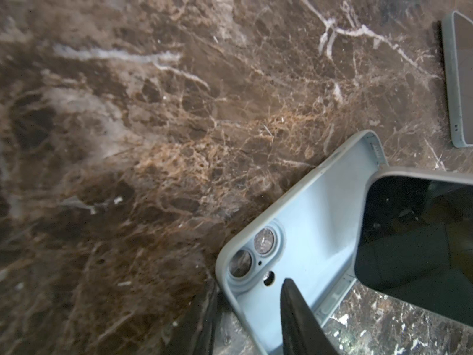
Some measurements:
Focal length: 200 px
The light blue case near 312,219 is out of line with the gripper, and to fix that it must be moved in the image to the left.
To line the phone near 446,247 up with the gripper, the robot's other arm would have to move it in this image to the left.
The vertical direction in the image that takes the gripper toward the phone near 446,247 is up.
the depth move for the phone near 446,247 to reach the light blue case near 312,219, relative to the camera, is farther
